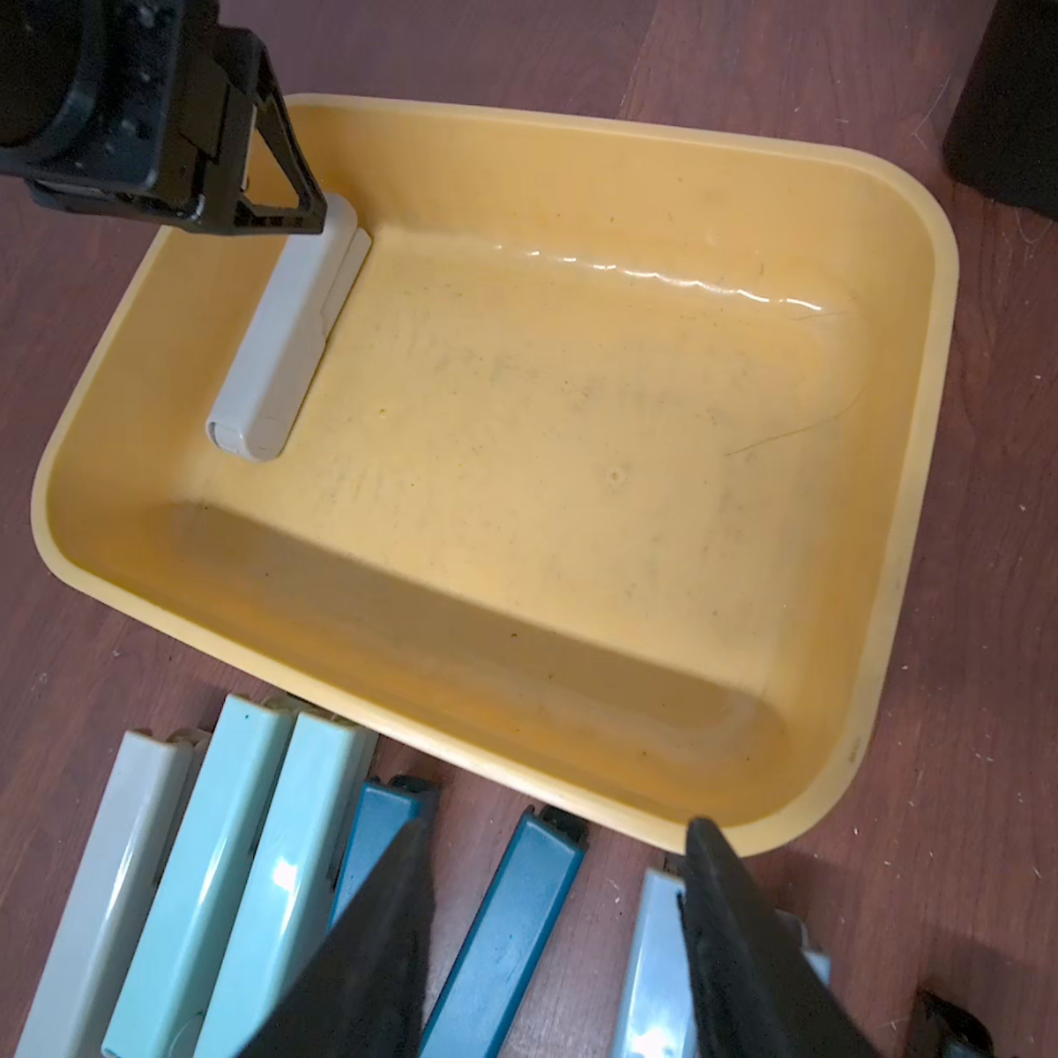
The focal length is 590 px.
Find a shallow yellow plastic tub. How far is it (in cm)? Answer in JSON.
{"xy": [563, 553], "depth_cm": 27.9}
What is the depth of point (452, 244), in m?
0.34
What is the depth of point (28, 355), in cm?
38.1
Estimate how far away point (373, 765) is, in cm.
26.9
